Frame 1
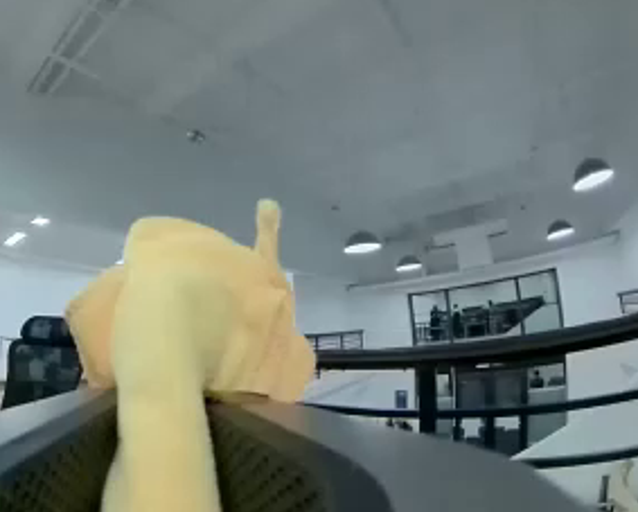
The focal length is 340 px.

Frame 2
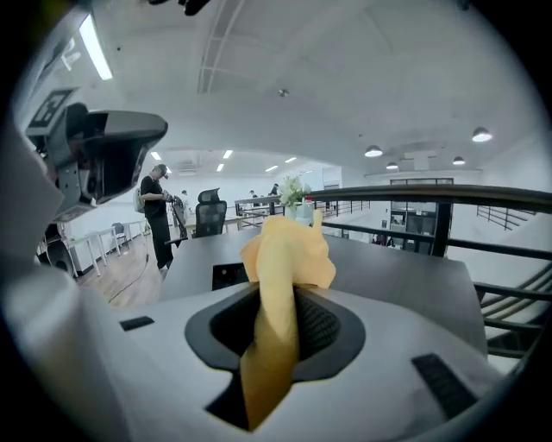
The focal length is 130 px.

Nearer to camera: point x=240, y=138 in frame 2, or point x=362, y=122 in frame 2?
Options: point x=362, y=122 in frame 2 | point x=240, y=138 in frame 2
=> point x=240, y=138 in frame 2
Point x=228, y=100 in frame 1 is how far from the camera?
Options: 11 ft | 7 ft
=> 11 ft
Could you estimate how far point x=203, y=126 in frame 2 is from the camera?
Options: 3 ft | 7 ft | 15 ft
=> 7 ft
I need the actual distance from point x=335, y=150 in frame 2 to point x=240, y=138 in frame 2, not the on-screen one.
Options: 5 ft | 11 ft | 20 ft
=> 11 ft
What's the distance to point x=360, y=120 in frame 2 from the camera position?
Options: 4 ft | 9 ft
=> 9 ft
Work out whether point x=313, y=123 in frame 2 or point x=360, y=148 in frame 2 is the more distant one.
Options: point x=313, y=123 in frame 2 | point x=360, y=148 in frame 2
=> point x=360, y=148 in frame 2
